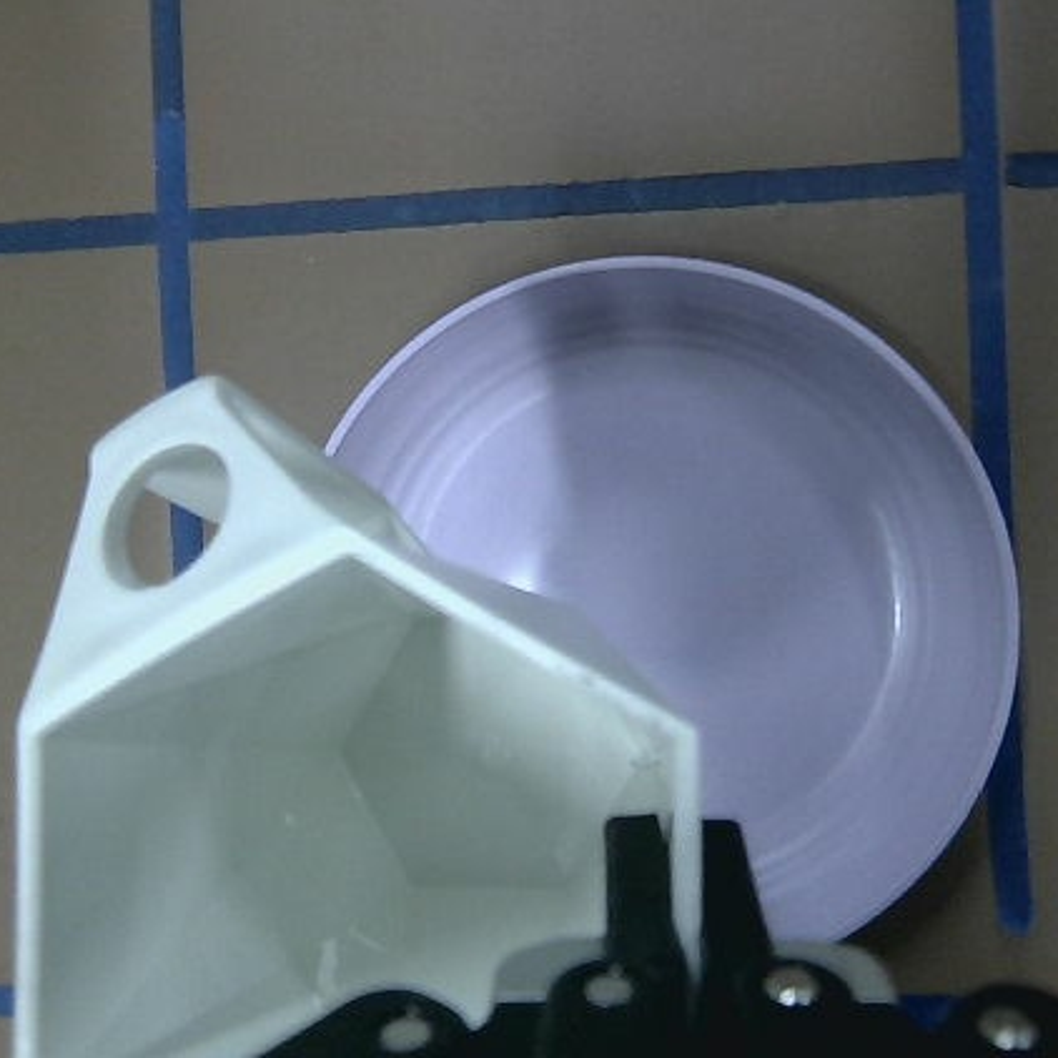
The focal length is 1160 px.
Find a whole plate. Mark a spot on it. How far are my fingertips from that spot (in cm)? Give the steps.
Where the fingertips would meet: pixel (683, 877), depth ≈ 16.0 cm
Whole plate: pixel (668, 445), depth ≈ 33.0 cm
Ahead = object depth - fingertip depth = 33.0 - 16.0 = 17.0 cm
Right of the fingertips ≈ 0.8 cm
Down from the fingertips ≈ -6.1 cm
Distance = √(ahead² + right² + down²) = √(17.0² + 0.8² + (-6.1)²) = 18.1 cm
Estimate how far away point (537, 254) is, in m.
0.34
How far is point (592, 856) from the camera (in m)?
0.23
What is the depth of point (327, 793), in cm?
22.7
